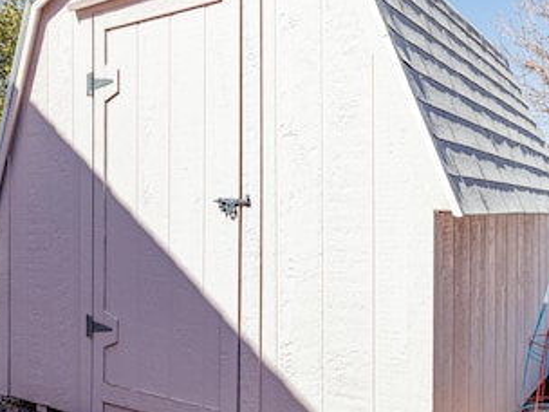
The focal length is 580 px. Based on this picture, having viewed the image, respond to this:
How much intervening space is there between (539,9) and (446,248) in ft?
31.3

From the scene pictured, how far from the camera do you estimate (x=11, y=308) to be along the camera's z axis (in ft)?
13.0

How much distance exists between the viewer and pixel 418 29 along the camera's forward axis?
9.90 ft

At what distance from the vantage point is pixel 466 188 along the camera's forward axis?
245cm

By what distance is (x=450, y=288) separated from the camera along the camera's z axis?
2.63 m

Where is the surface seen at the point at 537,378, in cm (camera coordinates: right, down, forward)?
(205, 135, 456)

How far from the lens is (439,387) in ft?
8.16

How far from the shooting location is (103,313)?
3445mm

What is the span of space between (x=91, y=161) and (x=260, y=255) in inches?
52.7

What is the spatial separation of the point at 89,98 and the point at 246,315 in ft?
5.58

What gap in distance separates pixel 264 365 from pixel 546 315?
317 centimetres

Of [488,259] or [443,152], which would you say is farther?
[488,259]

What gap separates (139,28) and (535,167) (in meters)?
3.02

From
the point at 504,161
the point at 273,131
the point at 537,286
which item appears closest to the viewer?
the point at 273,131

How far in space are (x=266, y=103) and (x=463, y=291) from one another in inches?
52.3

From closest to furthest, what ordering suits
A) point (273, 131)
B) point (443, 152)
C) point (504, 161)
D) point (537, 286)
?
point (443, 152) < point (273, 131) < point (504, 161) < point (537, 286)

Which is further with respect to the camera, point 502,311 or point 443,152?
point 502,311

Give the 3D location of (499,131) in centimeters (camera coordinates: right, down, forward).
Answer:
(142, -47, 371)

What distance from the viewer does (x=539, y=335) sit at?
14.9 ft

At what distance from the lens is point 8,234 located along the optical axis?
4001mm

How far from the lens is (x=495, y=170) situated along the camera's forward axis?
308 centimetres

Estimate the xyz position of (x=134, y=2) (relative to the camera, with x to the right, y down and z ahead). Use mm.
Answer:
(-819, -1184, 3396)

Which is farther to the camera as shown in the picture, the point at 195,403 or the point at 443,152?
the point at 195,403
